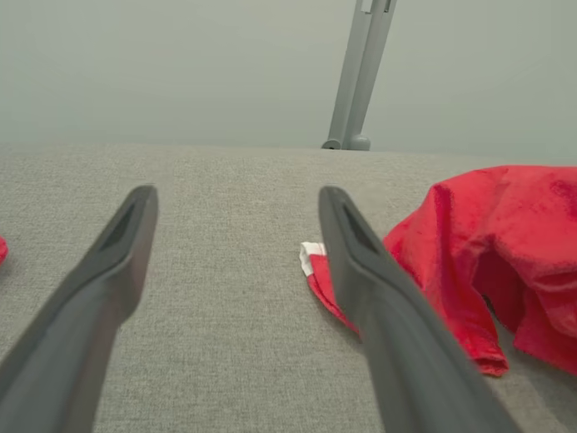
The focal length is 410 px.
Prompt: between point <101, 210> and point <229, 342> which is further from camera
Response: point <101, 210>

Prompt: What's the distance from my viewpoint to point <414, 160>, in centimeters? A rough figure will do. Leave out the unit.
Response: 47

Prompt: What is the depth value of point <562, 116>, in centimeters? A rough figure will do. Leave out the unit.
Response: 83

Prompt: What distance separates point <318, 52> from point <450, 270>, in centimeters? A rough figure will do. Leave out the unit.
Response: 52

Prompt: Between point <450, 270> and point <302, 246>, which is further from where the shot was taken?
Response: point <302, 246>

